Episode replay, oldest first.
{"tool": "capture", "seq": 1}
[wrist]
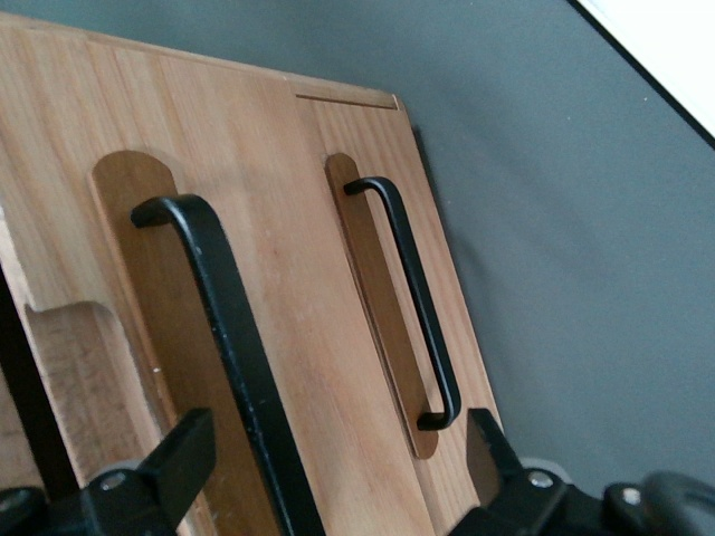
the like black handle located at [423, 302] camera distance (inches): 10.2
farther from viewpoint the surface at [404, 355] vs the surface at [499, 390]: surface at [499, 390]
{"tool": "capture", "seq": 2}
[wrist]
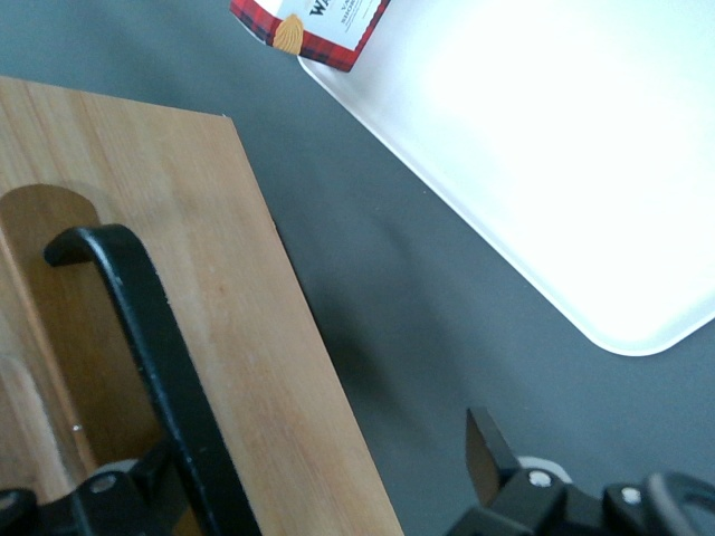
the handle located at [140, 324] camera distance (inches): 4.4
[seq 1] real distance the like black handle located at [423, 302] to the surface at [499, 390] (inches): 7.6
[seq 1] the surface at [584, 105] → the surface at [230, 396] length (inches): 11.9
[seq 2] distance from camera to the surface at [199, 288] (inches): 7.0
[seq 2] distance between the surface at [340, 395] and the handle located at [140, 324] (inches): 4.5
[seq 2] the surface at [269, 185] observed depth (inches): 17.2
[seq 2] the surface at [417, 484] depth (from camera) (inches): 16.7
